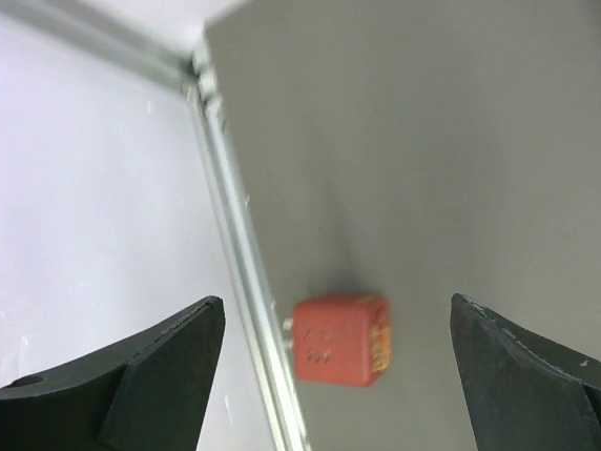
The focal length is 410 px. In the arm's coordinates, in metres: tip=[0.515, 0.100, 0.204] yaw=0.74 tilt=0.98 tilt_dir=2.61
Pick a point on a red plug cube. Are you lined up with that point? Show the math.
Red plug cube: at (342, 333)
Where the gripper would land, going straight down: (430, 288)
Gap right in the picture ≈ -0.048 m
Gap up in the picture ≈ -0.029 m
Picture right, in the arm's axes = (cos(yaw), sin(yaw)) = (cos(0.74), sin(0.74)) = (0.738, 0.674)
Picture up, in the arm's axes = (-sin(yaw), cos(yaw)) = (-0.674, 0.738)
Move = gap right * picture right + gap up * picture up = -0.048 * (0.738, 0.674) + (-0.029) * (-0.674, 0.738) = (-0.016, -0.054) m
New position = tip + move = (0.515, 0.100) + (-0.016, -0.054) = (0.499, 0.046) m
Distance to move = sqrt((-0.016)^2 + (-0.054)^2) = 0.056 m
Lined up (within 0.02 m)? 0.056 >= 0.02, so no
